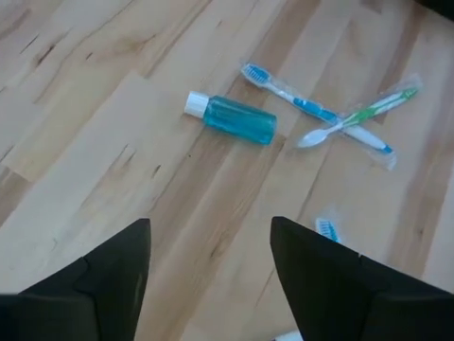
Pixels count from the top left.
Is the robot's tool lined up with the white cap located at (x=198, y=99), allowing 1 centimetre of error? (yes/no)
No.
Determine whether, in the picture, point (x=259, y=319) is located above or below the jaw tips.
Below.
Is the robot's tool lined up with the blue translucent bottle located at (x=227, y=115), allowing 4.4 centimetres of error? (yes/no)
Yes.
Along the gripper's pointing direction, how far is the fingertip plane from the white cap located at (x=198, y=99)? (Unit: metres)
0.207
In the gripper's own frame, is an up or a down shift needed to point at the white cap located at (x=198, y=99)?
up
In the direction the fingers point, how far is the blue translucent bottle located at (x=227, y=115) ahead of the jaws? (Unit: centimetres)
20.2
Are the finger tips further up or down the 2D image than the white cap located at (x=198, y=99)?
Down.
